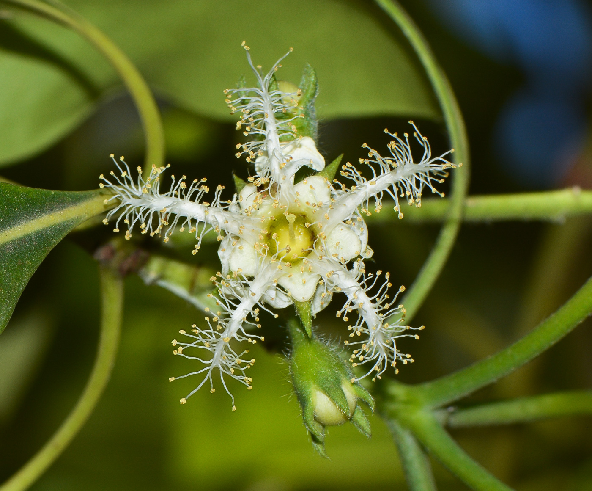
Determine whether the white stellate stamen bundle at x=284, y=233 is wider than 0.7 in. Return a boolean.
True
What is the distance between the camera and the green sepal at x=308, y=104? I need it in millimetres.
The estimated depth of the green sepal at x=308, y=104 from the camera is 79 mm.
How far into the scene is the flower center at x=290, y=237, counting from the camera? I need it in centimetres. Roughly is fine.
Relative to the camera, the flower center at x=290, y=237 sits at a depth of 8 cm.
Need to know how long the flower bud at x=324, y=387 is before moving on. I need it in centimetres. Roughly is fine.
The true length of the flower bud at x=324, y=387, not its pixel size, is 1 cm.
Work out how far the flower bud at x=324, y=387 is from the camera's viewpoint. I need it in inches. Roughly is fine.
In camera coordinates, the flower bud at x=324, y=387 has a depth of 3 in.
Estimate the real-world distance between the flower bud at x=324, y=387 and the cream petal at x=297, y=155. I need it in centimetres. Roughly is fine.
A string stretched from the flower bud at x=324, y=387 to the cream petal at x=297, y=155 would measure 2 cm.
